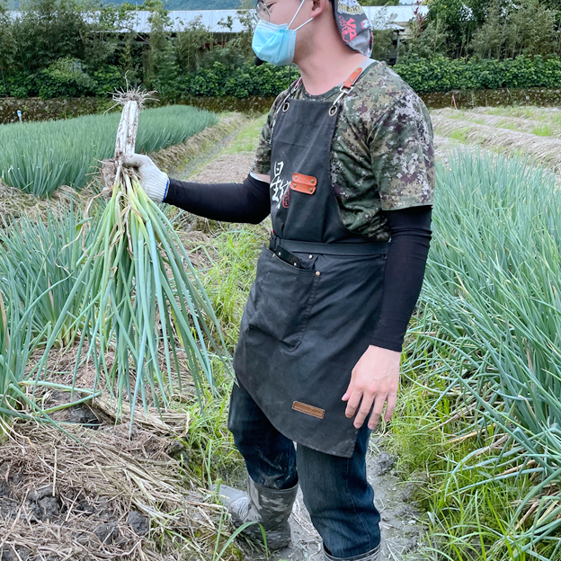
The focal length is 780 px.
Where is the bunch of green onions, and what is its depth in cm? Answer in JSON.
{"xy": [138, 295], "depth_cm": 168.8}
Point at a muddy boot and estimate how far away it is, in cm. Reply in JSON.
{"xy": [261, 512], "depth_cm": 195.3}
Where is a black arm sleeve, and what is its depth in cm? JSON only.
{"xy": [403, 272], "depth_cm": 143.7}
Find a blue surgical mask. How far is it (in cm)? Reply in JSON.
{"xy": [277, 40], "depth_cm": 159.4}
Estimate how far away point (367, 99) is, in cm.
147.2
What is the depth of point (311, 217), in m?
1.566
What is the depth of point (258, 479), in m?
1.917
